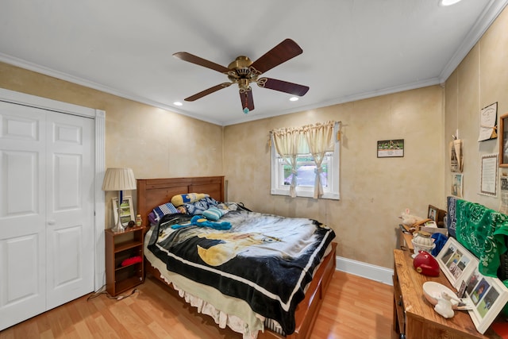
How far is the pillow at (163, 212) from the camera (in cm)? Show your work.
Edge pixels: (153, 219), (177, 209)
True span ~ 40.1 cm
Apparent span = sqrt((177 - 153)**2 + (219 - 209)**2) = 26 px
Focal length ~ 190 px
Depth = focal length * true span / apparent span = 190 * 40.1 / 26 = 293.0 cm
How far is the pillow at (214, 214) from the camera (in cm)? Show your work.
Edge pixels: (201, 215), (228, 210)
True span ~ 40.5 cm
Apparent span = sqrt((228 - 201)**2 + (215 - 210)**2) = 27 px
Depth = focal length * true span / apparent span = 190 * 40.5 / 27 = 285.0 cm
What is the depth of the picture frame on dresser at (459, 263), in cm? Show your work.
Edge pixels: (440, 250), (469, 276)
True span ~ 25.8 cm
Apparent span = sqrt((469 - 440)**2 + (276 - 250)**2) = 39 px
Depth = focal length * true span / apparent span = 190 * 25.8 / 39 = 125.7 cm
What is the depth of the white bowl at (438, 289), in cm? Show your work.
Edge pixels: (422, 286), (459, 301)
True span ~ 23.4 cm
Apparent span = sqrt((459 - 422)**2 + (301 - 286)**2) = 40 px
Depth = focal length * true span / apparent span = 190 * 23.4 / 40 = 111.2 cm
